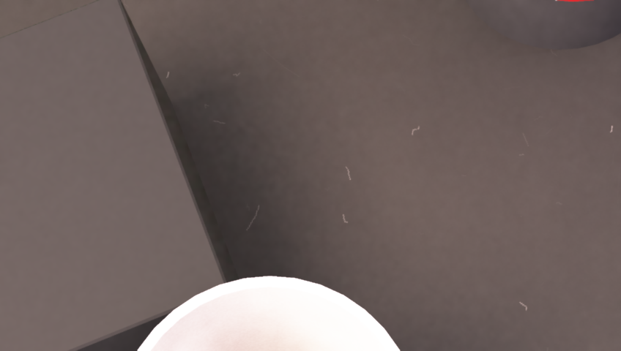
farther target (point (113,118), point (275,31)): point (275,31)
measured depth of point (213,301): 31.0 cm
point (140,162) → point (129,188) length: 0.9 cm
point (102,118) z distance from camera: 35.1 cm
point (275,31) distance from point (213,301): 18.0 cm
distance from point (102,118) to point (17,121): 2.8 cm
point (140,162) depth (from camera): 34.5 cm
